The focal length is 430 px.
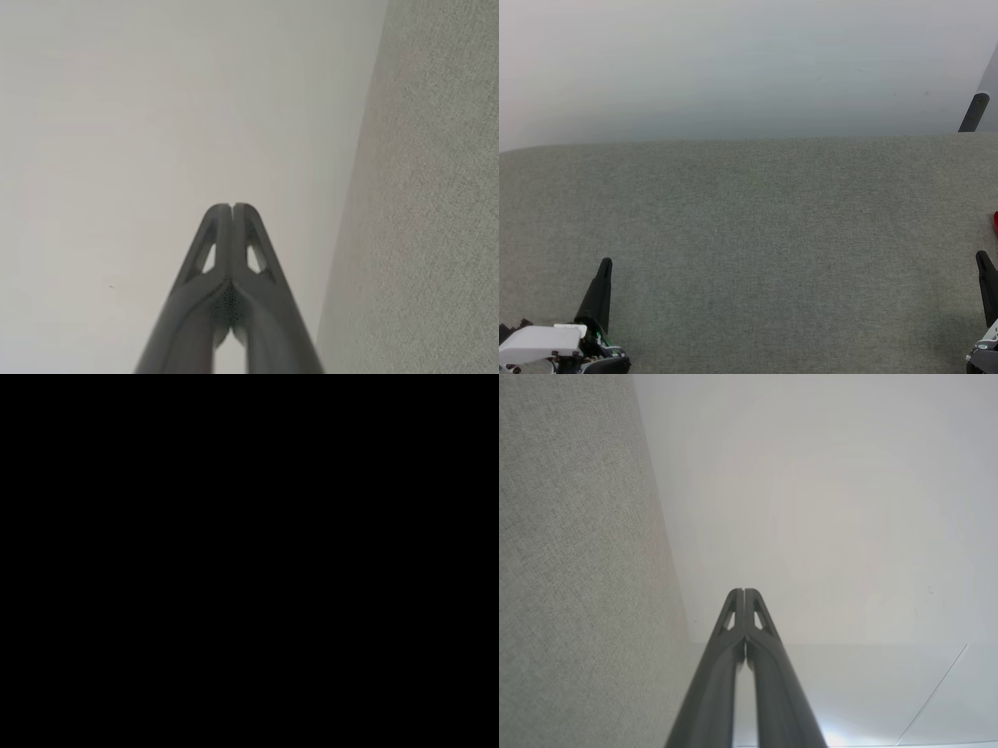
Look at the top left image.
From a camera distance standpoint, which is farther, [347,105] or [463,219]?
[347,105]

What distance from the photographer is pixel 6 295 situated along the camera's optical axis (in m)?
0.83

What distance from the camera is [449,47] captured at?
223 mm

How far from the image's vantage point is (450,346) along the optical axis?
0.762 ft

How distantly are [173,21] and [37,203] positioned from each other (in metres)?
0.38

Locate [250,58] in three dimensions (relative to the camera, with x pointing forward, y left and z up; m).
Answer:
(0.584, -0.002, 0.176)

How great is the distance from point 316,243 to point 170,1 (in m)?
0.47

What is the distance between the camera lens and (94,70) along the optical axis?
1.907 ft

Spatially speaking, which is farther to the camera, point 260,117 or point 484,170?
point 260,117

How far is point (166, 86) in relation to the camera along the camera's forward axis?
1.975 ft

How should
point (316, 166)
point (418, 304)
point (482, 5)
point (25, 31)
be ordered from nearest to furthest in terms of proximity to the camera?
point (482, 5) → point (418, 304) → point (25, 31) → point (316, 166)

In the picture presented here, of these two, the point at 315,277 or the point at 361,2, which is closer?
the point at 361,2

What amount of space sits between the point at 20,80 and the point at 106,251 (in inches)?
13.13

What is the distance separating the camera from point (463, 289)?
219mm

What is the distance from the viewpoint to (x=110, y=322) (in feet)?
2.93

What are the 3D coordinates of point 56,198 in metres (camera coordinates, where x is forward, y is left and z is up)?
(0.705, 0.315, -0.019)

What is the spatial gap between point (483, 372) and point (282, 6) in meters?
0.47

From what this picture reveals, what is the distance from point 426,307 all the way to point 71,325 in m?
0.81

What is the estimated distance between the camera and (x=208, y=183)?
2.311 feet

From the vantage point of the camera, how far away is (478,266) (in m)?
0.21

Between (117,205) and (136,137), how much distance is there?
13.7 centimetres

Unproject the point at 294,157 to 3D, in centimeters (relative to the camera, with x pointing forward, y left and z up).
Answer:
(68.3, -7.0, 4.7)

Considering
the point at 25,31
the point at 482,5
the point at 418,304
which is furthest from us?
the point at 25,31
